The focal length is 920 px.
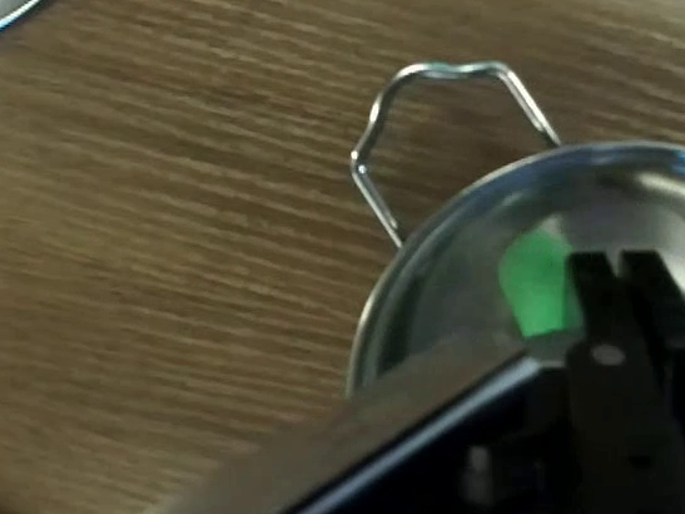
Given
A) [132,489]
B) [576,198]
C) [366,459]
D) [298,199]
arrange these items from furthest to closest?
[132,489] > [298,199] > [576,198] > [366,459]

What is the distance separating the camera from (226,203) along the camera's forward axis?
0.670ft

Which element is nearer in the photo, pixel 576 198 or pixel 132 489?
pixel 576 198

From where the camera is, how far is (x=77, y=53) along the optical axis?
8.08 inches

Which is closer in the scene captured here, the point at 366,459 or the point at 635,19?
the point at 366,459

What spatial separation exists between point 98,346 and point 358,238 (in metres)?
0.065

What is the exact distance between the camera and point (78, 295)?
21.6 centimetres

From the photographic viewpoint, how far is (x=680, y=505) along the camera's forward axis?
84 mm

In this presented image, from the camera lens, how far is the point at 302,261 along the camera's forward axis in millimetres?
203

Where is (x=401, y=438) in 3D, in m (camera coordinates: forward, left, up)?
(0.103, -0.007, -0.020)

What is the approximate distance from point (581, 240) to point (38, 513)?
0.464 ft

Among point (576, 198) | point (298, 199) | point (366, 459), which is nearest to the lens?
point (366, 459)

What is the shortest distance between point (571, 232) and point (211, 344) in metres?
0.084

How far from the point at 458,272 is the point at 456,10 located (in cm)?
5.4

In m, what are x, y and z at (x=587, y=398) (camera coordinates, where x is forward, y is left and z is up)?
(0.108, -0.029, -0.017)

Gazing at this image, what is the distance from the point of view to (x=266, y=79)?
197 millimetres

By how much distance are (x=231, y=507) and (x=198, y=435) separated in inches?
4.84

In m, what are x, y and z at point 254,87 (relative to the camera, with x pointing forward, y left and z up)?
(0.198, 0.018, 0.036)

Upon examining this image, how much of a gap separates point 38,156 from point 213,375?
6.1 centimetres

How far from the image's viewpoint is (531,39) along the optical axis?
0.183m

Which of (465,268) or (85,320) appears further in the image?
(85,320)

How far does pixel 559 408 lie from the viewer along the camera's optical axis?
0.116m

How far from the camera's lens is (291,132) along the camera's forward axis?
0.650 ft
